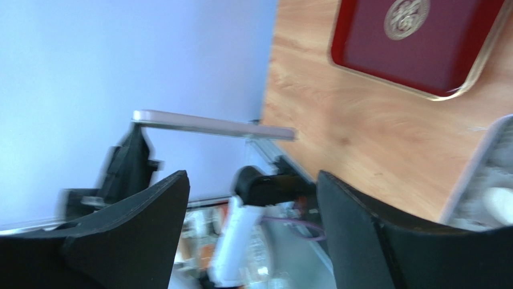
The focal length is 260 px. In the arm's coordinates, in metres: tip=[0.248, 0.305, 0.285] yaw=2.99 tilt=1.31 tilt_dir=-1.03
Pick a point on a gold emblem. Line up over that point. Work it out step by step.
Gold emblem: pixel (406, 14)
Where the gripper would land: (486, 155)
Offset right in the image ≈ -0.104 m
Offset up in the image ≈ 0.175 m
Image right, in the arm's axes = (cos(yaw), sin(yaw)) = (cos(2.99), sin(2.99)) = (-0.989, 0.151)
Image up, in the arm's axes = (-sin(yaw), cos(yaw)) = (-0.151, -0.989)
Move = offset right × image right + offset up × image up = -0.104 × (-0.989, 0.151) + 0.175 × (-0.151, -0.989) = (0.076, -0.189) m
Target = tip + move = (0.248, 0.305) + (0.076, -0.189) = (0.324, 0.116) m
Length of the move = √(0.076² + (-0.189)²) = 0.204 m
Lined up before the move (within 0.02 m)? 0.204 ≥ 0.02, so no
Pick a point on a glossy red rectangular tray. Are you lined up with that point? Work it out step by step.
Glossy red rectangular tray: pixel (415, 43)
Where the gripper would land: (486, 155)
Offset right in the image ≈ -0.092 m
Offset up in the image ≈ 0.135 m
Image right, in the arm's axes = (cos(yaw), sin(yaw)) = (cos(2.99), sin(2.99)) = (-0.989, 0.151)
Image up, in the arm's axes = (-sin(yaw), cos(yaw)) = (-0.151, -0.989)
Move = offset right × image right + offset up × image up = -0.092 × (-0.989, 0.151) + 0.135 × (-0.151, -0.989) = (0.071, -0.147) m
Target = tip + move = (0.248, 0.305) + (0.071, -0.147) = (0.319, 0.158) m
Length of the move = √(0.071² + (-0.147)²) = 0.163 m
Lined up (within 0.02 m)? 0.163 ≥ 0.02, so no
